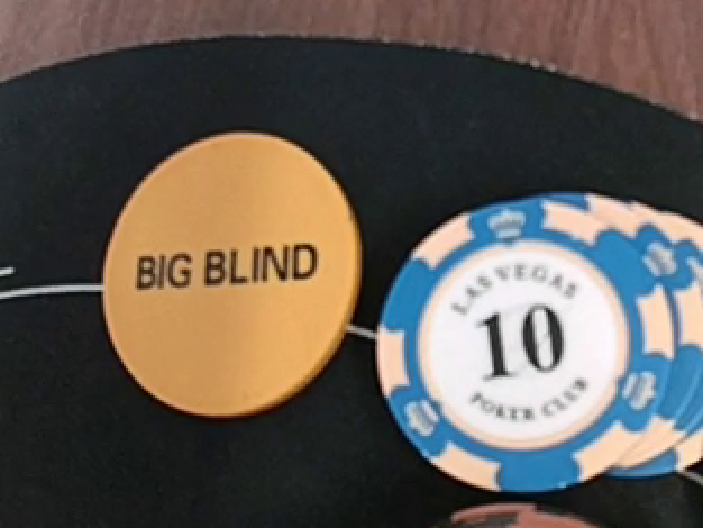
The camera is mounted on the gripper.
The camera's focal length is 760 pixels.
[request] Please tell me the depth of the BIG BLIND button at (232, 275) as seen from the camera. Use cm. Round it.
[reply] approx. 13 centimeters
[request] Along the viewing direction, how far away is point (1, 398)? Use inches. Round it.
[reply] approx. 6 inches
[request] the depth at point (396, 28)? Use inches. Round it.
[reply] approx. 5 inches
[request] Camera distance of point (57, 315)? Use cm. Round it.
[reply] approx. 14 centimeters
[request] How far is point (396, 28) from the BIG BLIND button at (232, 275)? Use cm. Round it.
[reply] approx. 5 centimeters
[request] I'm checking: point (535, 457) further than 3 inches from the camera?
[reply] yes
